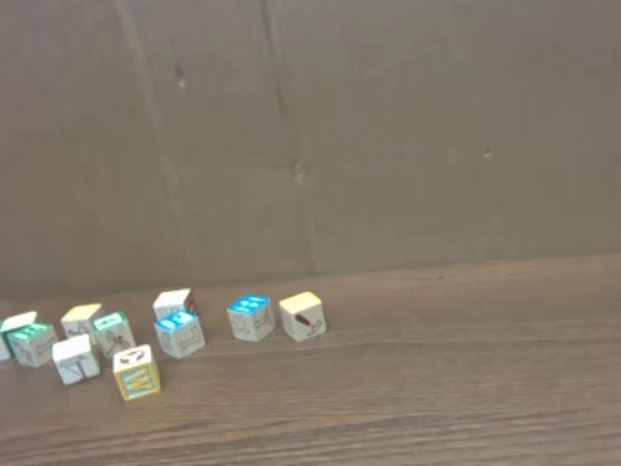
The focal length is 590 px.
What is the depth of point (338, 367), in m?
0.479
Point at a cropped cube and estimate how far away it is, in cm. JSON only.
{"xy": [251, 312], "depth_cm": 53.0}
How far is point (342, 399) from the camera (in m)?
0.436
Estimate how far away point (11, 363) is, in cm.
57.3
